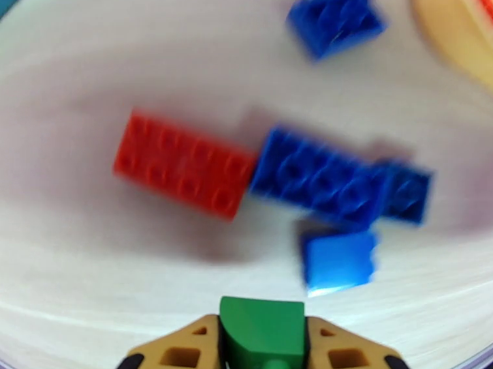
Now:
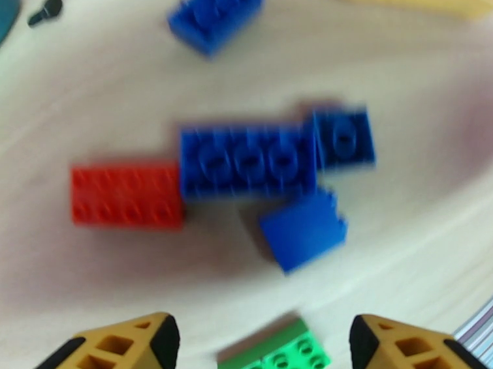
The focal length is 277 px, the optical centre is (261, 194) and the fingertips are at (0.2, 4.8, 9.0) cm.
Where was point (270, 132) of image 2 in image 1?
[352, 164]
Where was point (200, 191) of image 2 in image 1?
[268, 195]
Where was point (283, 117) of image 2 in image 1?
[358, 150]
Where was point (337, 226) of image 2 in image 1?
[369, 267]
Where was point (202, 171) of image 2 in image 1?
[276, 175]
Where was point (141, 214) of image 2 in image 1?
[197, 192]
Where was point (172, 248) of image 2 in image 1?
[208, 233]
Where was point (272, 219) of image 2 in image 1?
[320, 242]
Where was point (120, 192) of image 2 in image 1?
[184, 162]
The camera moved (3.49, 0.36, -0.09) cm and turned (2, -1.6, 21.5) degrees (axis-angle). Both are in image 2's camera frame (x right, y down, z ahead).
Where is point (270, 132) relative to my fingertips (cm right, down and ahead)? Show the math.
In image 1: (352, 164)
Lens distortion: small
Without the rotation = (352, 164) rotated by (-2, 1.6, -21.5) degrees = (344, 141)
Parallax in x = 344 − 270 = 74 px
Pixels from centre = 344 − 261 = 83 px
Depth = (focal length × move right − pixels from centre × move ahead) / parallax = (277 × 3.49 − 83 × (-0.09)) / 74 = (966.73 − (-7.47)) / 74 = 974.2 / 74 = 13.2 cm
Right of the camera = (x − centre x) × depth / focal length = (270 − 261) × 13.2 / 277 = 0.4 cm
Down from the camera = (y − centre y) × depth / focal length = (132 − 194) × 13.2 / 277 = -3.0 cm
From the fingertips = (right, down, depth) − fingertips = (0.4, -3.0, 13.2) − (0.2, 4.8, 9.0) = (0.2, -7.8, 4.2) cm
Between the fingers? no
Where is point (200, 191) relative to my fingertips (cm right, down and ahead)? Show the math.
In image 1: (268, 195)
Lens distortion: small
Without the rotation = (268, 195) rotated by (-2, 1.6, -21.5) degrees = (277, 200)
Parallax in x = 277 − 200 = 77 px
Pixels from centre = 277 − 261 = 16 px
Depth = (focal length × move right − pixels from centre × move ahead) / parallax = (277 × 3.49 − 16 × (-0.09)) / 77 = (966.73 − (-1.44)) / 77 = 968.17 / 77 = 12.6 cm
Right of the camera = (x − centre x) × depth / focal length = (200 − 261) × 12.6 / 277 = -2.8 cm
Down from the camera = (y − centre y) × depth / focal length = (191 − 194) × 12.6 / 277 = -0.1 cm
From the fingertips = (right, down, depth) − fingertips = (-2.8, -0.1, 12.6) − (0.2, 4.8, 9.0) = (-3.0, -4.9, 3.6) cm
Between the fingers? no
